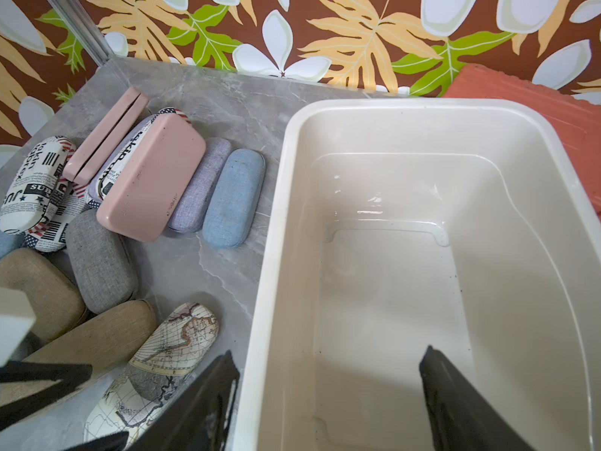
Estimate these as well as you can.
<question>Let me check the distance from point (163, 24) to point (48, 223). I need it in centimeters. Number only.</question>
<answer>44.4</answer>
<question>Where along the depth axis is point (48, 223), counting from the camera in centimeters? Number only.</question>
<answer>40.2</answer>
<question>What's the distance to point (545, 289) from the camera position in centimeters? Number only.</question>
<answer>18.6</answer>
<question>What's the camera's distance to point (511, 407) in centimeters? Number only.</question>
<answer>21.6</answer>
<question>Is point (163, 24) further away from the camera than point (559, 126)?</question>
<answer>Yes</answer>
<question>What depth does the camera see point (438, 158) at in centimeters? Number only.</question>
<answer>25.3</answer>
<question>Less than 20 centimetres from the camera: is that where point (241, 323) is?</question>
<answer>No</answer>
<question>Work out how far point (511, 407) is from point (438, 158). I need it in centimeters. Number only.</question>
<answer>22.9</answer>
